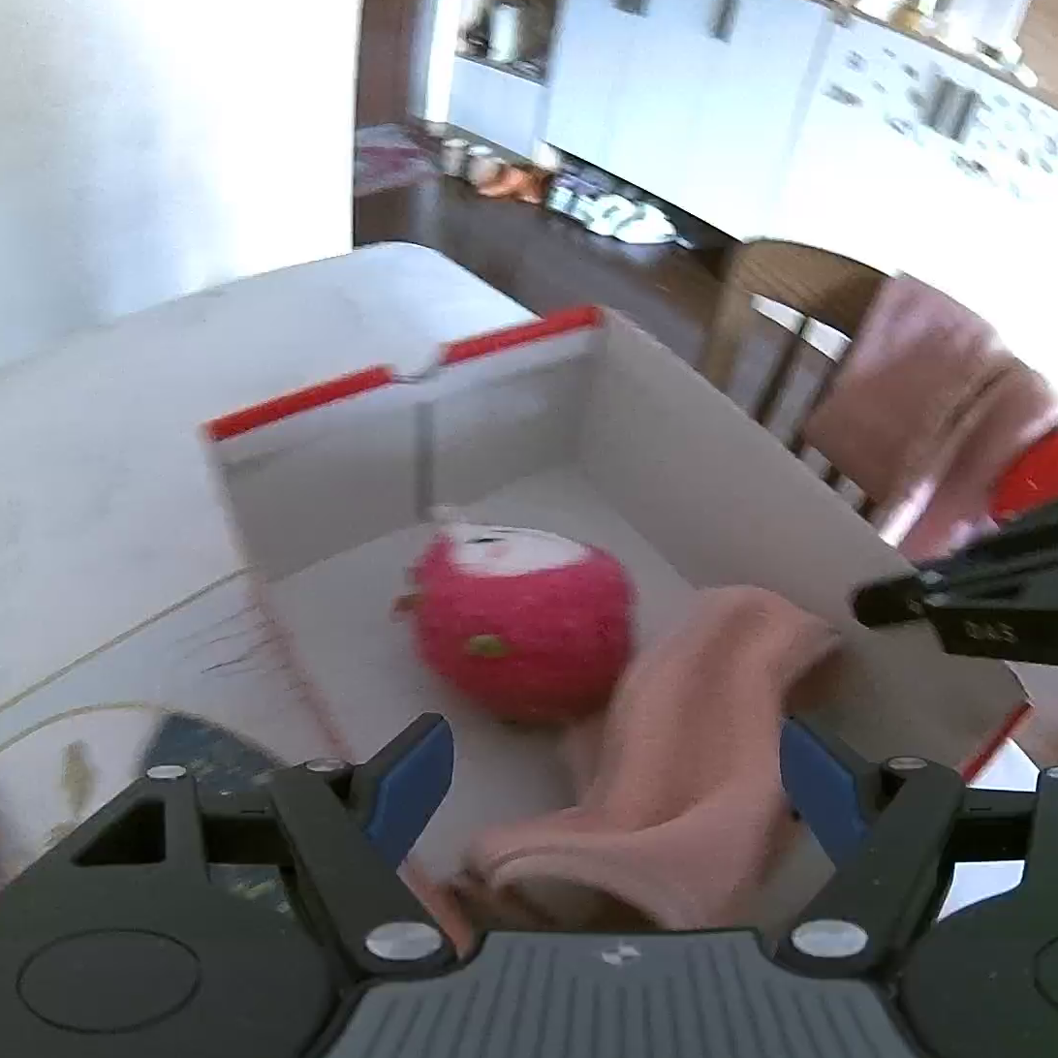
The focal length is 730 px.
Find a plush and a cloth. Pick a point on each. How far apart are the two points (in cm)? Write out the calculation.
Plush: pixel (524, 626), depth ≈ 25.4 cm
Cloth: pixel (694, 713), depth ≈ 23.9 cm
Gap in the image plane ≈ 6.5 cm
Depth gap = 25.4 - 23.9 = 1.5 cm
Total distance = √(gap in the image plane² + depth gap²) = √(6.5² + 1.5²) = 6.7 cm
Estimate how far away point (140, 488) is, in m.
0.351
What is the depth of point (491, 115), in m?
2.425
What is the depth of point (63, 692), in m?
0.267
